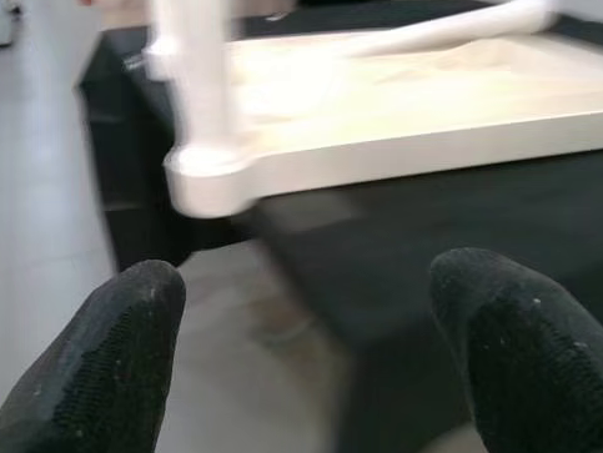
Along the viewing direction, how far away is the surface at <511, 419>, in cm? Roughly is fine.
7 cm
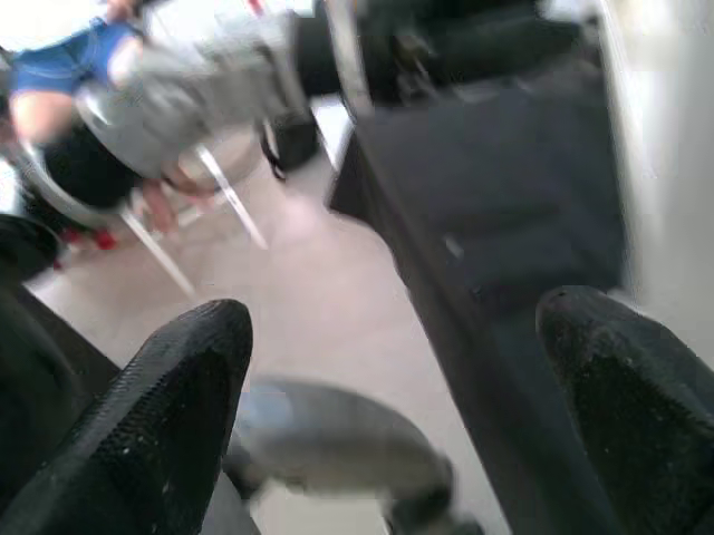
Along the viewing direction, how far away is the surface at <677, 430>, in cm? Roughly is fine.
6 cm
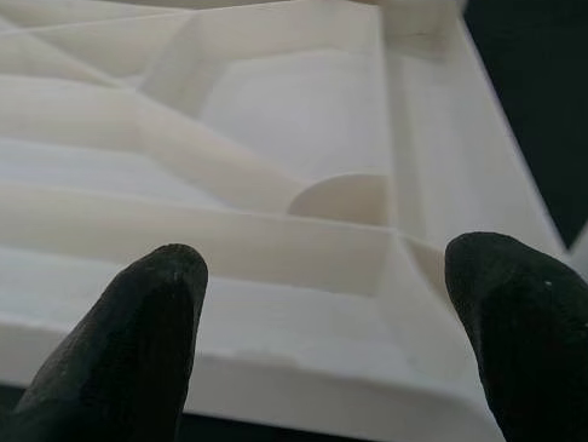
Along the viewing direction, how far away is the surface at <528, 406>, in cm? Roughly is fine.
7 cm
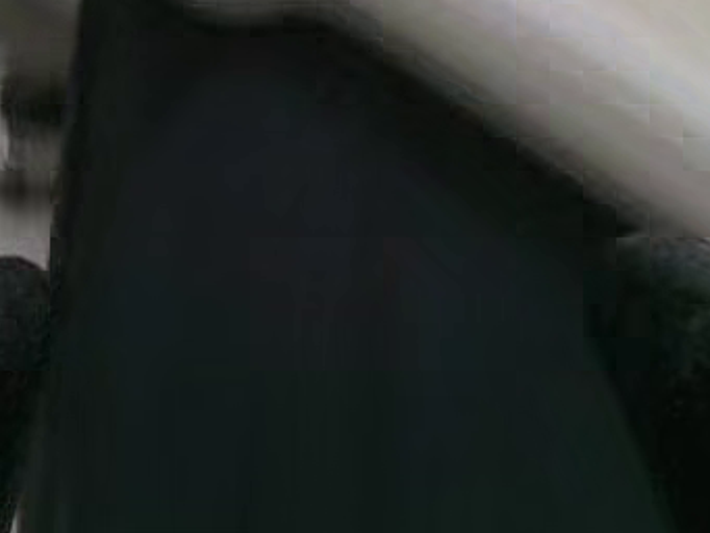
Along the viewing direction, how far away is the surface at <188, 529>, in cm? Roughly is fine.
18 cm
